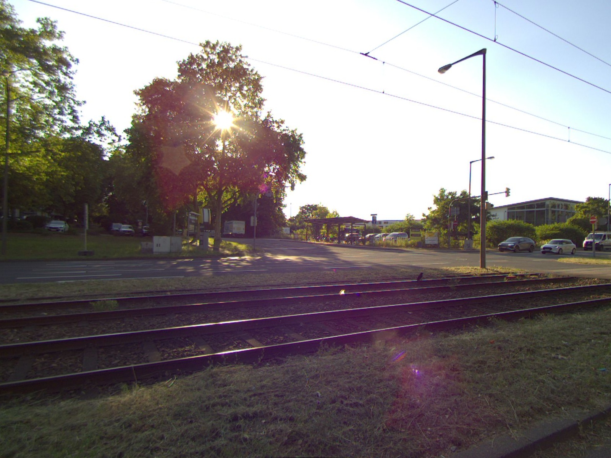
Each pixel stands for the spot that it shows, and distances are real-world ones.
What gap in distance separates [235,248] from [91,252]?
1129 cm

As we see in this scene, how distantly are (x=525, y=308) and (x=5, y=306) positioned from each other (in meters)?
10.3

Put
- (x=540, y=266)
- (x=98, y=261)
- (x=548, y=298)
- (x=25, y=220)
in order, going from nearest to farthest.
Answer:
(x=548, y=298) → (x=540, y=266) → (x=98, y=261) → (x=25, y=220)

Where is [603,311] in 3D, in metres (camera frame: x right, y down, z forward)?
(5.54, 1.47, 6.92)

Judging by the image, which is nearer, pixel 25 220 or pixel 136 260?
pixel 136 260

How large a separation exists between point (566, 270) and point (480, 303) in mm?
10470

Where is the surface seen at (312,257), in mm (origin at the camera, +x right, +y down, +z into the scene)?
(499, 1765, 24564)

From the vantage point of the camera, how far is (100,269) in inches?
592

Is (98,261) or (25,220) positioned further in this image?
(25,220)

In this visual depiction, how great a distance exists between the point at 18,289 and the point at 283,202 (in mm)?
71153

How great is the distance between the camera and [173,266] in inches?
671

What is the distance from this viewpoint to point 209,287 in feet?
32.6

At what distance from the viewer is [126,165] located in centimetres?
4454

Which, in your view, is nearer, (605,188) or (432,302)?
(432,302)

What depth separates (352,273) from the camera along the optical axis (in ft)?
42.9

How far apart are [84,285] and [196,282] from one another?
2632 millimetres

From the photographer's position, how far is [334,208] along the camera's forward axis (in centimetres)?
6051

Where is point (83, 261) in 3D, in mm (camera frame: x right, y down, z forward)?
(-11489, 1610, 19509)

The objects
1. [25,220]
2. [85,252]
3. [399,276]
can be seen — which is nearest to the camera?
[399,276]

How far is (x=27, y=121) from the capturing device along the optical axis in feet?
77.3

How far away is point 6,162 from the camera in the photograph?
25836 millimetres

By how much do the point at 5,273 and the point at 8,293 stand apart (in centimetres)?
647

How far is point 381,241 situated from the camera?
45.3 meters
